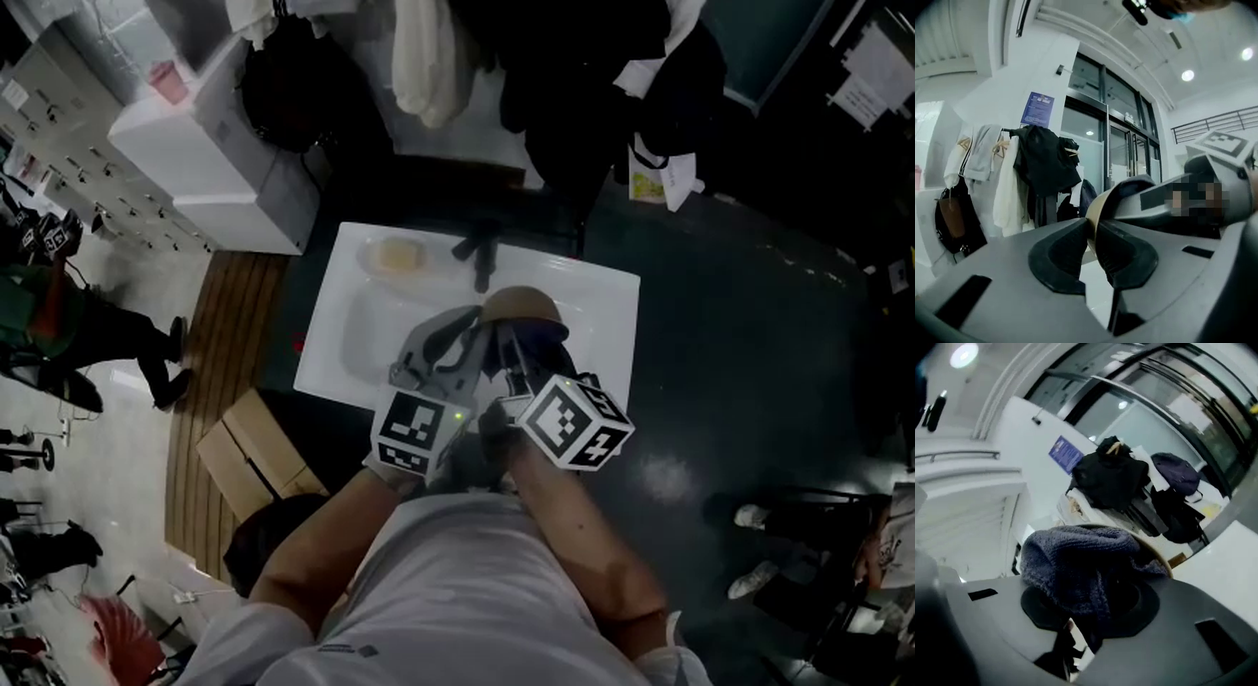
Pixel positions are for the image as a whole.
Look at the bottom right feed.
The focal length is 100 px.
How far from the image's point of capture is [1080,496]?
78.7 centimetres

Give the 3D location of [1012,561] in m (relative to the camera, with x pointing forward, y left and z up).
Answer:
(3.132, 2.770, -1.752)

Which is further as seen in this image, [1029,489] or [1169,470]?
[1029,489]

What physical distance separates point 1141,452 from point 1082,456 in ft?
2.102

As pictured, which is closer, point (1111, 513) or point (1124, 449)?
point (1124, 449)

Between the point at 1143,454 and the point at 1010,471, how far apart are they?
181.7 centimetres

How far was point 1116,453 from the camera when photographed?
1.945ft

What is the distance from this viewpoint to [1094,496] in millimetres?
707

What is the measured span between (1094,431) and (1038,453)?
0.873 meters

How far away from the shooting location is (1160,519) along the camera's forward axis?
0.576 m

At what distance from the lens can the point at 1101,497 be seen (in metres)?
0.660

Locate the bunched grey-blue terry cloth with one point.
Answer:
(1073,558)

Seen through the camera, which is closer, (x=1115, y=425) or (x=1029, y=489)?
(x=1115, y=425)

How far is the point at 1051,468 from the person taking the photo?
1201mm

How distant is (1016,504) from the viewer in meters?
1.718

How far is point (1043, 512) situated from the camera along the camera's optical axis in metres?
1.443

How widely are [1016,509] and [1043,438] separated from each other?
1369 mm

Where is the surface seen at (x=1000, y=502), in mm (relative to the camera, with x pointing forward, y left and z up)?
(1610, 1642, 220)
